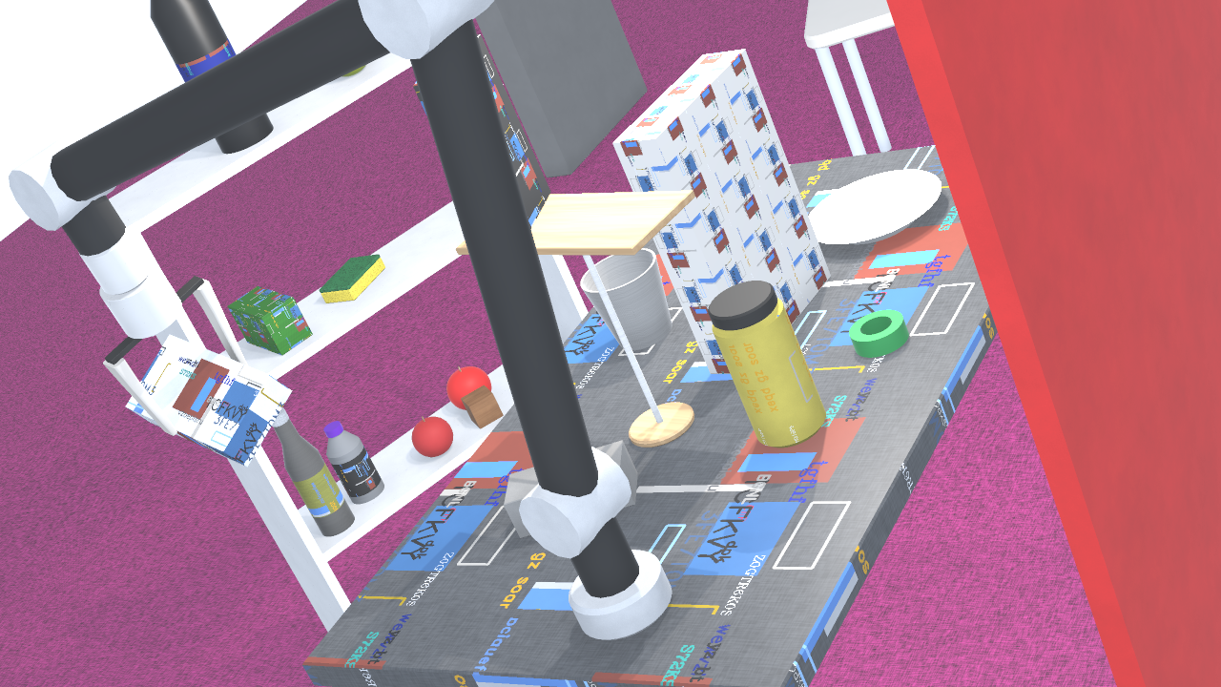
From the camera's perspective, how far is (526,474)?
176.4 cm

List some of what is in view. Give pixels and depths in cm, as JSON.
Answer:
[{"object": "box", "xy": [732, 189], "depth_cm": 182.3}, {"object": "plate", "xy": [875, 207], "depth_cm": 205.3}]

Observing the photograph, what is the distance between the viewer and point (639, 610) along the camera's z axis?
1539 millimetres

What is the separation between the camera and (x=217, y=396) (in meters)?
1.813

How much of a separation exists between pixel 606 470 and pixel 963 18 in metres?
0.591

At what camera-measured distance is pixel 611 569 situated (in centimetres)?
153.7

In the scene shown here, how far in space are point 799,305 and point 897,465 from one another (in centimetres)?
33.8

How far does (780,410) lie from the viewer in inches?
66.18

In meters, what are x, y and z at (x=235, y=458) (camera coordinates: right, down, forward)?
(-0.364, 0.111, 1.784)

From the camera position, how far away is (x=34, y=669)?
373.9 centimetres

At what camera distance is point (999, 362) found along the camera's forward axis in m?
3.337

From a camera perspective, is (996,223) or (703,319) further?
(703,319)

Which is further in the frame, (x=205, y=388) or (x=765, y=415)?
(x=205, y=388)

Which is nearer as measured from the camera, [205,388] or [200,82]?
[200,82]

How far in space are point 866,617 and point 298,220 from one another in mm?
3019

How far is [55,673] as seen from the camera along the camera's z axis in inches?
145.35

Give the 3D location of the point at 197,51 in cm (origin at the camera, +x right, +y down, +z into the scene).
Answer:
(-61.4, -43.5, 274.0)

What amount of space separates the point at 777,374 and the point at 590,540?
0.261 metres
